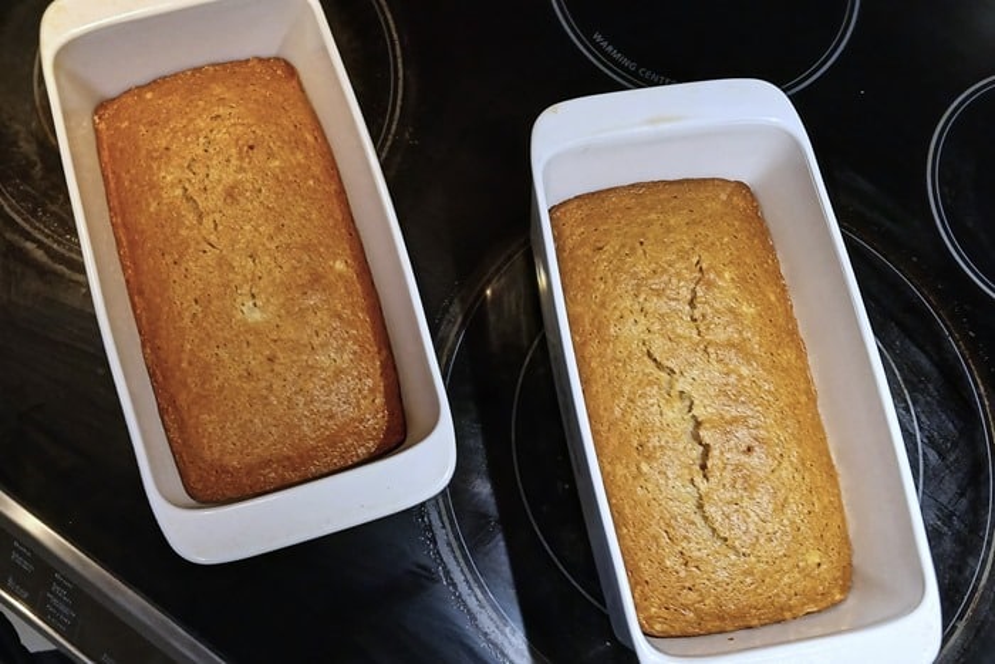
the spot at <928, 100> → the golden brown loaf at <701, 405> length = 22 centimeters
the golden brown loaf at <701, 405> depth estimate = 66 centimeters
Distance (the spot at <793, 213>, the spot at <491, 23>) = 19 centimeters
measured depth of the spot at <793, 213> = 68 centimeters
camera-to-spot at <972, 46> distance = 76 centimeters
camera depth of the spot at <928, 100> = 76 centimeters
